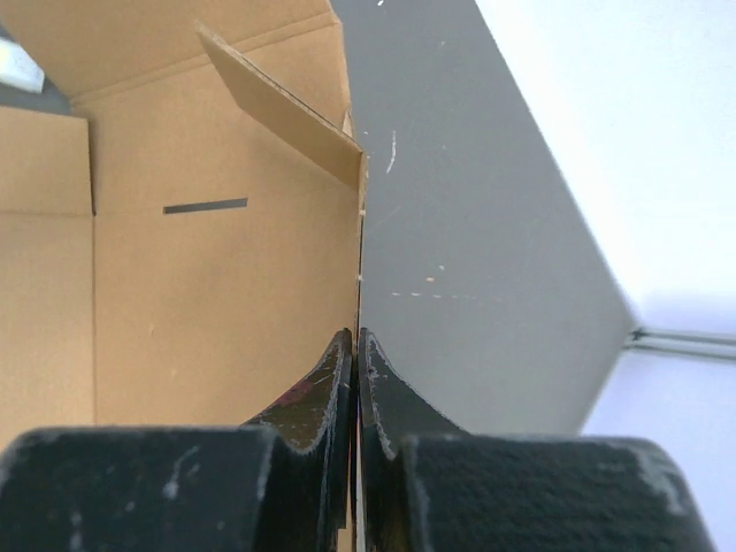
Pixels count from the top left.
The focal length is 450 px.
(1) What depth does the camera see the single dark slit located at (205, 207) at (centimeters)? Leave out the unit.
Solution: 24.0
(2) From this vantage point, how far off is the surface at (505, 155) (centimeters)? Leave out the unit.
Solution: 49.9
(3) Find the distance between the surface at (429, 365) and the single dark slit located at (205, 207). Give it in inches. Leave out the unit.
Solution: 10.9
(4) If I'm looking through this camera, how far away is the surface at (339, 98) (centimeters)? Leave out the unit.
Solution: 17.5
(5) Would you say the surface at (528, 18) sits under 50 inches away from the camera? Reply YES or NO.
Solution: YES
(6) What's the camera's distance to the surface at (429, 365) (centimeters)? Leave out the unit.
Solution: 44.0
